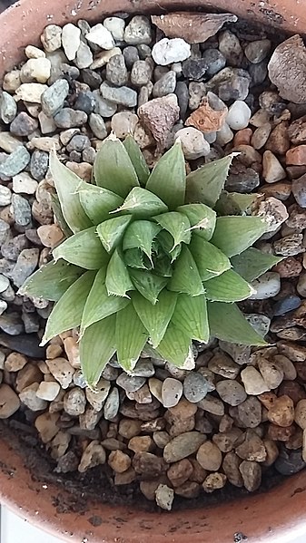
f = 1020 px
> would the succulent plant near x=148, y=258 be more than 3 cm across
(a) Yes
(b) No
a
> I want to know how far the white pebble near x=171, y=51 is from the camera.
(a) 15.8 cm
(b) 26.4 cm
b
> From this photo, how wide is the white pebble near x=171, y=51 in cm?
0.6 cm.
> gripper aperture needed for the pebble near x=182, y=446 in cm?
0.6 cm.
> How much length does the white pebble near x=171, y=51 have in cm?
1.0 cm.
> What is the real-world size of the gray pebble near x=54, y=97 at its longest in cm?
1.0 cm.
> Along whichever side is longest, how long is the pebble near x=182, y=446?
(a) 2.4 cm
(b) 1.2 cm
b
